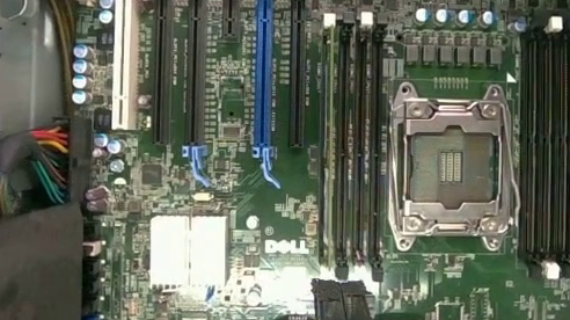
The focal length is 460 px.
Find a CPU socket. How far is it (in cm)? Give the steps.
Location: (451, 168)
Endpoints: (453, 100), (453, 235)
Apparent size = 235 - 100 = 135 px
Physical size: about 8.3 cm
Distance = focal length * physical size / apparent size = 460 * 8.3 / 135 = 28.3 cm
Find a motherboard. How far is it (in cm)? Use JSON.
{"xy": [335, 104], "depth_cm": 28.2}
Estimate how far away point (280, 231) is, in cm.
28.0
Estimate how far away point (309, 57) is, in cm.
28.3
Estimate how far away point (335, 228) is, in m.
0.279
